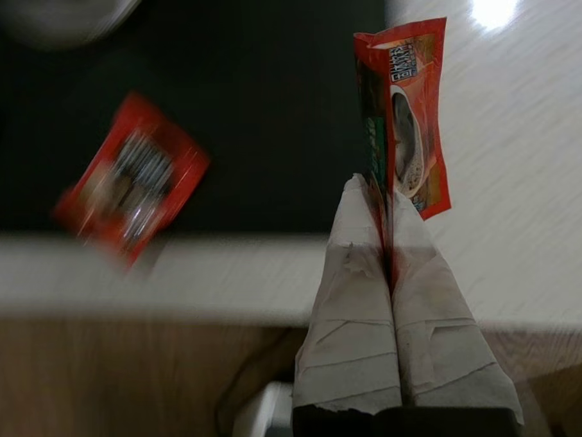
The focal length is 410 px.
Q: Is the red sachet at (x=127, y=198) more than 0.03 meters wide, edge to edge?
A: Yes.
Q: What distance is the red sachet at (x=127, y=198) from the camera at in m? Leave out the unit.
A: 0.24
